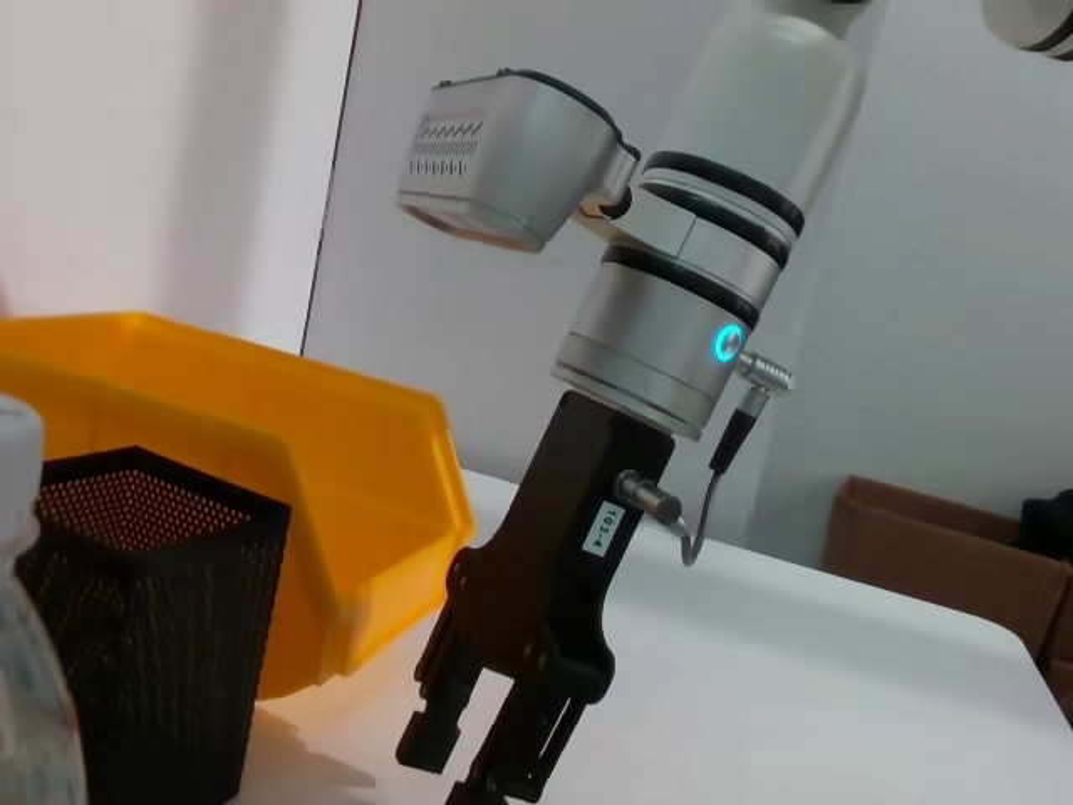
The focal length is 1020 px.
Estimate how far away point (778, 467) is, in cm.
307.2
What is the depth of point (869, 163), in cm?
285.0
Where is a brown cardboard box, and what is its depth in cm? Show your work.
Position in the image: (911, 544)
Edges: (833, 509), (1058, 602)
Apparent size = √((1058 - 833)² + (602 - 509)²) = 243 px
Actual size ≈ 60.6 cm
Depth = focal length × actual size / apparent size = 1020 × 60.6 / 243 = 254.4 cm
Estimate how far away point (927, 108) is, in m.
2.786
